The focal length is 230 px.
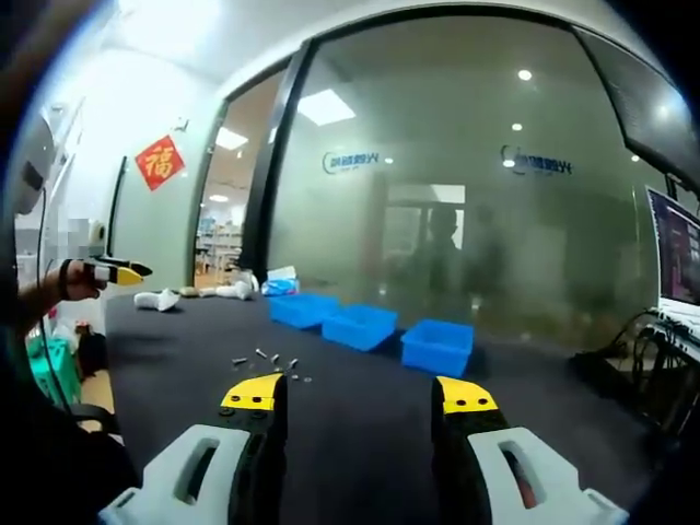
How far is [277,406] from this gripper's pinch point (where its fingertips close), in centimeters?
6.8

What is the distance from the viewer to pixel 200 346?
31.5 cm

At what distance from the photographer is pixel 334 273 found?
2.703 feet

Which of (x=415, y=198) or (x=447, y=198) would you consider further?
(x=415, y=198)

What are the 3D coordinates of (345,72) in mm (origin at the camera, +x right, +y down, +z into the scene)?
(-75, -949, 814)

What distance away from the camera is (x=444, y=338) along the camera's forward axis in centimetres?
47.6

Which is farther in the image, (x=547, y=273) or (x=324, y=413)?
(x=547, y=273)

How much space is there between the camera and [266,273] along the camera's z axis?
1013 millimetres

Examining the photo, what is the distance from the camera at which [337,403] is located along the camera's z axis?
24.9 centimetres

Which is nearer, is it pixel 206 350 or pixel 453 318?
pixel 206 350

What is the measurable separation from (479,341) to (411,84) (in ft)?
2.978

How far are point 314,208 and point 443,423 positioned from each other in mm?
884

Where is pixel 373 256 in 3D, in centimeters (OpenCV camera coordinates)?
(4.1, -4.2, 74.7)

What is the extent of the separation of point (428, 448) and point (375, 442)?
5.3cm

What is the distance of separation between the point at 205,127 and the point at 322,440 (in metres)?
2.169

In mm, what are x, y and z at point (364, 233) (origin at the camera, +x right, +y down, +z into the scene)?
(14, -120, 763)

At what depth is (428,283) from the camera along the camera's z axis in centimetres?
66.0

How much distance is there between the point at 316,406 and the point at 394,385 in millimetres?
121

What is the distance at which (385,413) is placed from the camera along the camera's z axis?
0.765ft

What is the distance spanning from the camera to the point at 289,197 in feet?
3.110

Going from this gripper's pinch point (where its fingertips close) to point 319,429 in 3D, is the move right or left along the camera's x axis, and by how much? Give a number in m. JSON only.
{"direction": "left", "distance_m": 0.053}

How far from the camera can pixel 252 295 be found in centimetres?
76.3

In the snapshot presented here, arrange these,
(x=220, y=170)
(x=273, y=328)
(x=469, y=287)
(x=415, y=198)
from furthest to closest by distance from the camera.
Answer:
(x=220, y=170), (x=415, y=198), (x=469, y=287), (x=273, y=328)

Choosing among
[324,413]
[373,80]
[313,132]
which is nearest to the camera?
[324,413]

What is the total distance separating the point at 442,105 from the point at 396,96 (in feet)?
0.630

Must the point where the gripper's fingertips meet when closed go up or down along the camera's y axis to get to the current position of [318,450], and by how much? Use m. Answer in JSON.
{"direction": "down", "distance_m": 0.111}

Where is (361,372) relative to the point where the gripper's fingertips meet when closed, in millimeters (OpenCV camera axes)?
(-10, 105, 210)
